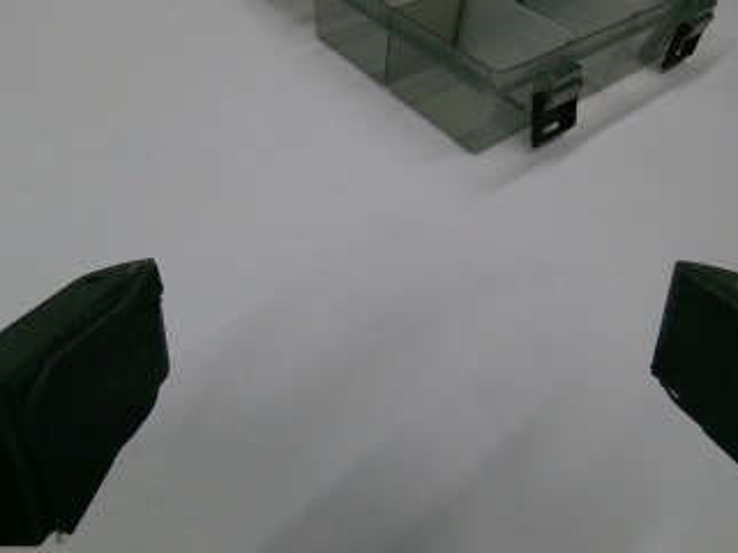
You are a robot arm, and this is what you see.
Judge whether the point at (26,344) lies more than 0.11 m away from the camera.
no

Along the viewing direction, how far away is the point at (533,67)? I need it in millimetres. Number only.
202

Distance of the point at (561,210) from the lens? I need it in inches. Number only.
8.2

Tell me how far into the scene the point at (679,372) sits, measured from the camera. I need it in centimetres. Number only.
8.5

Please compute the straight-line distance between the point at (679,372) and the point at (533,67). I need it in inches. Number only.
6.1

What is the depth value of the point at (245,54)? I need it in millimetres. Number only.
267

